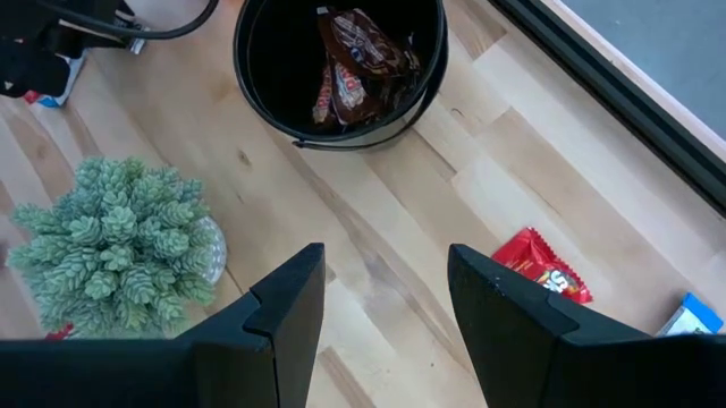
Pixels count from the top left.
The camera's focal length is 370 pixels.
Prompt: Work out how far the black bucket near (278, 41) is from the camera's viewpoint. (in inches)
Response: I'd estimate 11.6 in.

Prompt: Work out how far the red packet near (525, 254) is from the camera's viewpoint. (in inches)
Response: I'd estimate 12.0 in.

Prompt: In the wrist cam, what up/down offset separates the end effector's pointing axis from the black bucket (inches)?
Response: You need 2.8 in up.

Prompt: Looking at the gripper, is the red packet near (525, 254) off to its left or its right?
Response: I'm going with right.

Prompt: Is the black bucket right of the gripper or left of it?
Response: I'm going with left.

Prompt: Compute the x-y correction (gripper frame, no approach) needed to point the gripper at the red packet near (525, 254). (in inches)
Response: The gripper should go 4.9 in right and 3.6 in down.

